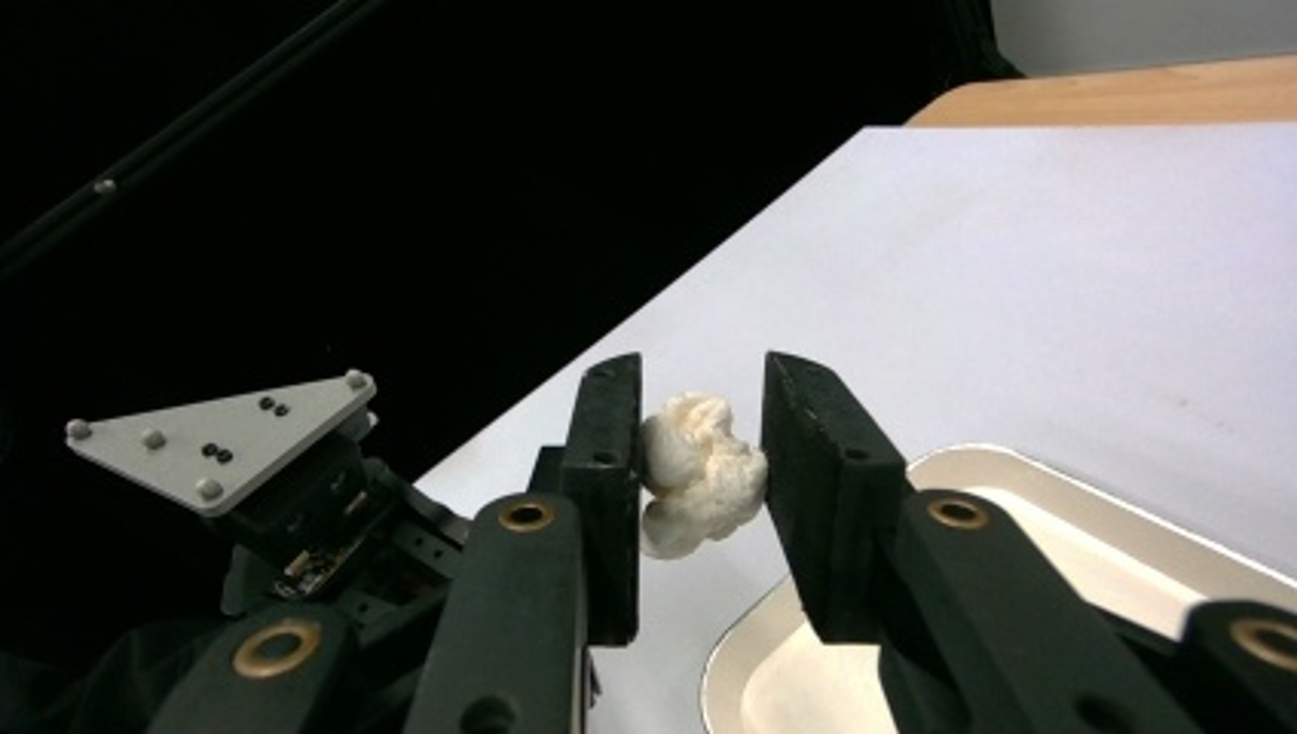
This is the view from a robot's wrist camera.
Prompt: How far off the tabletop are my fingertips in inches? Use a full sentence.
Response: To bring its tips level with the tabletop, the hand must descend 6.3 inches.

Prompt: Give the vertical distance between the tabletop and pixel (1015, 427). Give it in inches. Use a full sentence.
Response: Relative to the tabletop, the height of pixel (1015, 427) is 0.0 inches.

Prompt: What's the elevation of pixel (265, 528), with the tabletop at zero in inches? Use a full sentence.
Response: Measured up from the tabletop, pixel (265, 528) is at 6.1 inches.

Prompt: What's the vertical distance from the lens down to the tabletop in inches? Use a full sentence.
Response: The lens's height over the tabletop is 8.7 inches.

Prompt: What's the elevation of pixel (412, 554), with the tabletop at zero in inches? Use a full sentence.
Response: Pixel (412, 554) is 4.4 inches above the tabletop.

